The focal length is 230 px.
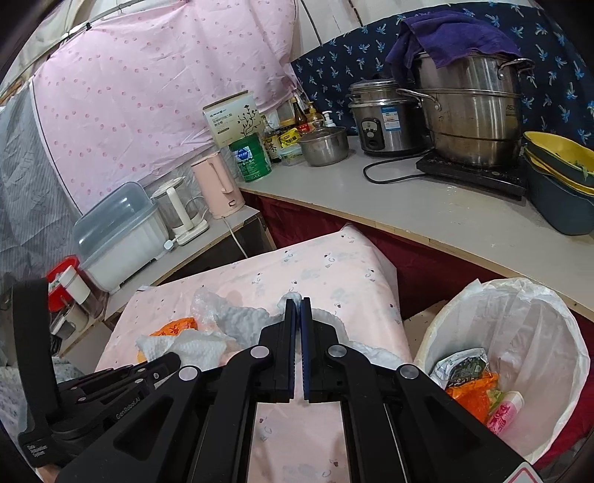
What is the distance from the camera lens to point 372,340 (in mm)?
258

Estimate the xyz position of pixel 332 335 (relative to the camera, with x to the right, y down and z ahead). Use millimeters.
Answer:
(15, 37, 95)

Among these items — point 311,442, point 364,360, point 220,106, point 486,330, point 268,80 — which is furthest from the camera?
point 268,80

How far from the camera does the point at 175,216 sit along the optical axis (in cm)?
79.3

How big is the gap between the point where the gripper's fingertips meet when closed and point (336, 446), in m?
0.17

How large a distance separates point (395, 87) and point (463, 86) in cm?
28.9

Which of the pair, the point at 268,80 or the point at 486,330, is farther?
the point at 268,80

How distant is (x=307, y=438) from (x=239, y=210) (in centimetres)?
79.7

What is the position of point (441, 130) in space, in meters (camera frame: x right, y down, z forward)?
(0.314, -0.263, 0.385)

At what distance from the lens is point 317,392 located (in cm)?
6.6

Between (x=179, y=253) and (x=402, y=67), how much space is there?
862 millimetres

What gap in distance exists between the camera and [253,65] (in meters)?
0.84

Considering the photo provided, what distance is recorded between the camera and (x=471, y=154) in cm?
36.0

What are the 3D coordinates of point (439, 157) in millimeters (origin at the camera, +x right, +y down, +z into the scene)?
(342, -226, 453)

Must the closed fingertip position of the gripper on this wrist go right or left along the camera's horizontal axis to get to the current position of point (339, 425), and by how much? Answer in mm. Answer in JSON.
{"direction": "right", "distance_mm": 42}

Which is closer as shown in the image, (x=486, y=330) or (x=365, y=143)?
(x=486, y=330)

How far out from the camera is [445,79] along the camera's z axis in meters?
0.29

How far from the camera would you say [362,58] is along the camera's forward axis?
67.3 cm

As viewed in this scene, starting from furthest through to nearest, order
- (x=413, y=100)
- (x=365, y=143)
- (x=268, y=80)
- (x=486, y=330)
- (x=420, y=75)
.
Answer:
(x=268, y=80) > (x=365, y=143) > (x=413, y=100) > (x=420, y=75) > (x=486, y=330)

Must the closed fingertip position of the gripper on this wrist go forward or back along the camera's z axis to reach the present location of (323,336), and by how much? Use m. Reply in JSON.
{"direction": "back", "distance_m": 0.035}

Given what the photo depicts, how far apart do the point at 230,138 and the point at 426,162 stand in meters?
0.71

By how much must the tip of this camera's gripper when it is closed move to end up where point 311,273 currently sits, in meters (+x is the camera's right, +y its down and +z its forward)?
(0.021, 0.004, 0.267)

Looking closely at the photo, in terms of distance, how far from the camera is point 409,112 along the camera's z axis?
544 millimetres

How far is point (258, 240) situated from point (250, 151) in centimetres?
35.8

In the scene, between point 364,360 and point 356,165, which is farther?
point 356,165

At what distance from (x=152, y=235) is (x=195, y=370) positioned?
2.654 ft

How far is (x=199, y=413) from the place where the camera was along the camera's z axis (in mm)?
57
